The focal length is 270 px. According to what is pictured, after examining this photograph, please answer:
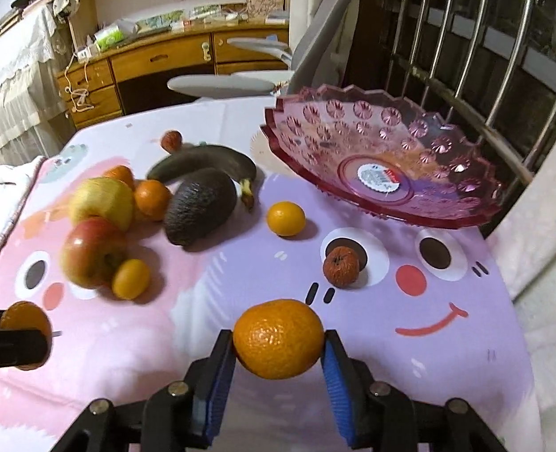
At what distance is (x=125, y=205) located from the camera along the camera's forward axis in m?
0.234

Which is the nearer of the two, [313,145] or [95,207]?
[95,207]

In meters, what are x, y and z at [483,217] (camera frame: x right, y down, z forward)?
(0.176, -0.015, 0.186)

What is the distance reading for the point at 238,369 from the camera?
0.578ft

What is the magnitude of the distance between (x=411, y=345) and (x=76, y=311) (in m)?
0.305

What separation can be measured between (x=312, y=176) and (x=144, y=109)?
4.370 feet

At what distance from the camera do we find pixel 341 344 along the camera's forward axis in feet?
0.321

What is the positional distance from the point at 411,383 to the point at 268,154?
0.990 ft

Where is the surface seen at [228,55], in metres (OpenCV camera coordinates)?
(-0.212, -0.756, 1.010)

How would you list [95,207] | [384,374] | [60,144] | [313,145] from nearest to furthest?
[384,374] → [95,207] → [313,145] → [60,144]

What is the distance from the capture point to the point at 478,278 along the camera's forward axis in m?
0.227

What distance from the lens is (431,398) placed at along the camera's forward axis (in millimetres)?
155

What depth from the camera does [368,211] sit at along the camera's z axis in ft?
0.613

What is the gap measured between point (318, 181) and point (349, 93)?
0.230 metres

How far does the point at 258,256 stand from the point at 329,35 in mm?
508

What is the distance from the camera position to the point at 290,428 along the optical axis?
147 mm

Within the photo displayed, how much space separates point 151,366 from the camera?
0.173m

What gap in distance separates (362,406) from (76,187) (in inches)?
16.96

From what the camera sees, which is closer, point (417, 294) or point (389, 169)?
point (417, 294)

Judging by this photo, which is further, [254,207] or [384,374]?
[254,207]

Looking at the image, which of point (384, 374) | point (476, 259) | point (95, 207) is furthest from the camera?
point (476, 259)

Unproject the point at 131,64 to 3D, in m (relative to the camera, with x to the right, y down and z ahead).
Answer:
(-0.657, -0.774, 0.954)

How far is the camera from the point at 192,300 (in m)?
0.212
